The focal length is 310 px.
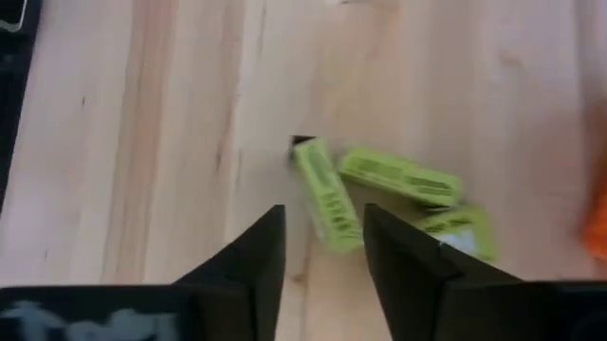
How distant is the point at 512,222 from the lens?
0.148 m

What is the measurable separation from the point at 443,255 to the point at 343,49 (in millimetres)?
134

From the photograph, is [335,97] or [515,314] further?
[335,97]

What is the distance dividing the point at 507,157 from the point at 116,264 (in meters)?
0.215

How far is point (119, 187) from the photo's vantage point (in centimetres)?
17.7

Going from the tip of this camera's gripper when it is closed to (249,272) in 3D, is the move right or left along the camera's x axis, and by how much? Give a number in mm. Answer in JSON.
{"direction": "left", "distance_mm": 21}

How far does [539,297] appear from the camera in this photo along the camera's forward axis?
0.040 m

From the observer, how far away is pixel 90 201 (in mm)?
177

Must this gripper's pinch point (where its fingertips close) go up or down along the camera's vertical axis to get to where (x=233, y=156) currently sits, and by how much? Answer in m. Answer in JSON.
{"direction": "up", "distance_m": 0.026}

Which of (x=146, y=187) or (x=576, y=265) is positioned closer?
(x=576, y=265)

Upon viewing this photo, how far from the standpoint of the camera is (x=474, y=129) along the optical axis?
0.514 ft

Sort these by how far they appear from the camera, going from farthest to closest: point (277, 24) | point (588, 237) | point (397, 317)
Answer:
point (277, 24), point (588, 237), point (397, 317)

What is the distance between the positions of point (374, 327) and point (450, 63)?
0.141 metres

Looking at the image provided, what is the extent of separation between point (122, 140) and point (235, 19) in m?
0.098

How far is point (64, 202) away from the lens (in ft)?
0.589

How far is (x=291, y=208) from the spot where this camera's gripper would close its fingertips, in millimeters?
56

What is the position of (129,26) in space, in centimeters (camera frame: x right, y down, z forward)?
(-10.9, -9.0, 19.2)

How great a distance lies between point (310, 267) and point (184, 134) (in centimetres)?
10.2

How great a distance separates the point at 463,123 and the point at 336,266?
9.8 centimetres

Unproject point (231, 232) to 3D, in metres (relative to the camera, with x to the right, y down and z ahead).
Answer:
(-0.038, 0.033, 0.165)

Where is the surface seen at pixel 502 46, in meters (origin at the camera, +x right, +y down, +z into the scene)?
(0.105, -0.065, 0.161)

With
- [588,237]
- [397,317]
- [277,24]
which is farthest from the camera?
[277,24]

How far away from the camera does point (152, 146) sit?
17.8 cm

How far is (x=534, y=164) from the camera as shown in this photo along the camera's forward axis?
0.494 feet

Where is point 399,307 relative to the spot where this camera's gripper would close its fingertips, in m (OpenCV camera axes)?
(0.014, 0.017, -0.030)

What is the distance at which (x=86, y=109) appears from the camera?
0.612 ft

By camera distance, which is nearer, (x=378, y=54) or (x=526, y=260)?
(x=526, y=260)
